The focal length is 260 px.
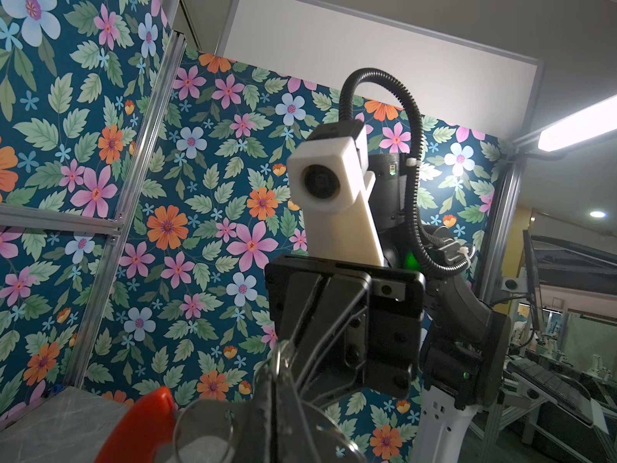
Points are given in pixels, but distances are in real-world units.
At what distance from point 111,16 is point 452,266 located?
2.382ft

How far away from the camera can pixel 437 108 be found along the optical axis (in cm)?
85.6

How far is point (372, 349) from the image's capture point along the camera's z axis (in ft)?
0.577

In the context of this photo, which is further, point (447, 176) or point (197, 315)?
point (447, 176)

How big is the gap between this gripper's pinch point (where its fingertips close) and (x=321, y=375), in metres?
0.072

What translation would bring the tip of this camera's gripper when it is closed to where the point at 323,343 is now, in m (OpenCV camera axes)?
(0.019, 0.001, 0.039)

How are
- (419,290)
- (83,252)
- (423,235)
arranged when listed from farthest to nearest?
1. (83,252)
2. (423,235)
3. (419,290)

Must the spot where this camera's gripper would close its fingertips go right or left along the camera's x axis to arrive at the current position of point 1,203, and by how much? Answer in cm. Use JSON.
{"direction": "left", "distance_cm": 47.0}

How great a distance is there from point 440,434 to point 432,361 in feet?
0.302

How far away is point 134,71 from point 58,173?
11.81 inches

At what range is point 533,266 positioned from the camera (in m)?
0.685

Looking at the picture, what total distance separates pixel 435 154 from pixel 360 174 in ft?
2.513

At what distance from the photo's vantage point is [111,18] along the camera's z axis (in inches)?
19.01

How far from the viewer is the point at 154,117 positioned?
2.262 ft

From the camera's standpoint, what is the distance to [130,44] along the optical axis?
0.555 m

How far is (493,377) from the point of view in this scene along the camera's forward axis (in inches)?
15.53

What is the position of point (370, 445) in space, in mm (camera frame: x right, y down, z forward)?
(167, 558, 743)

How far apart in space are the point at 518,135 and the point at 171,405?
3.564ft

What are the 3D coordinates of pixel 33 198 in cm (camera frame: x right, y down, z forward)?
(-50.4, -5.7, 41.4)

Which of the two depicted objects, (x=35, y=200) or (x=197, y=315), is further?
(x=197, y=315)

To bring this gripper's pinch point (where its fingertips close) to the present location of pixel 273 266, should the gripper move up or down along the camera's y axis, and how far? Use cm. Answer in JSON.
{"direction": "up", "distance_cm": 2.8}

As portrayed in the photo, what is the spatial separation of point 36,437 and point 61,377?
0.193m

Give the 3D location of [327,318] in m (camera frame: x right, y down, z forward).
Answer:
(0.009, 0.043, 0.139)

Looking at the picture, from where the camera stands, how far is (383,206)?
237mm

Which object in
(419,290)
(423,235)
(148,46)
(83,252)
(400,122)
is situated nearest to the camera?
(419,290)

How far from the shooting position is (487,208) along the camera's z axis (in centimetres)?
82.3

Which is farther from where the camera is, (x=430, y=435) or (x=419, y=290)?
(x=430, y=435)
